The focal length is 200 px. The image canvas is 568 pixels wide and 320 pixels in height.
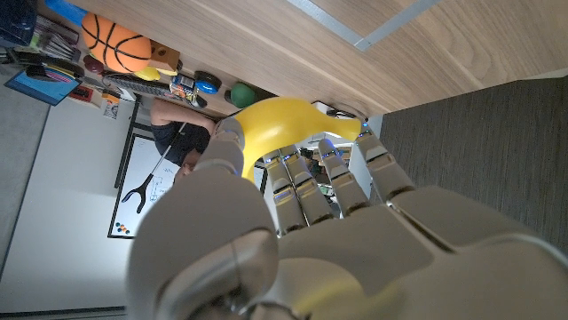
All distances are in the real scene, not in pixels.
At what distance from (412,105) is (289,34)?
12.10 inches

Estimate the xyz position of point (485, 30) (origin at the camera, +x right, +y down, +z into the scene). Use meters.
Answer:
(0.243, -0.155, 0.239)

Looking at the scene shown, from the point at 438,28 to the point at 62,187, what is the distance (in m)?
2.500

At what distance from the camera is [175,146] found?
3.953 ft

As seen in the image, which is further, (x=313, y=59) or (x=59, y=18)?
(x=59, y=18)

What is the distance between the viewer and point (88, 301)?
68.36 inches

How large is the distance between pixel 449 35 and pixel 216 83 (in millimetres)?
596

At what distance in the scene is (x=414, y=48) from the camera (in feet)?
0.938

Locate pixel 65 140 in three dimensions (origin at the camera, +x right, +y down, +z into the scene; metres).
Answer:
(-1.834, -0.229, 1.641)

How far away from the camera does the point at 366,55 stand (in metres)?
0.321

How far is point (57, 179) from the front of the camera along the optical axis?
64.06 inches

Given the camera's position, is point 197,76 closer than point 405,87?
No

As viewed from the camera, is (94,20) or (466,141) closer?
(94,20)

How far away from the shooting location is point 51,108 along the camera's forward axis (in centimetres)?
160.0

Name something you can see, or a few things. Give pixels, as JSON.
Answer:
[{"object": "banana", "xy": [282, 130]}]

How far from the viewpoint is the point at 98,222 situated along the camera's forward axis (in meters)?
1.750

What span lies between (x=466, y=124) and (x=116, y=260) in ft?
9.350

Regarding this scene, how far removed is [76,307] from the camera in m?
1.703
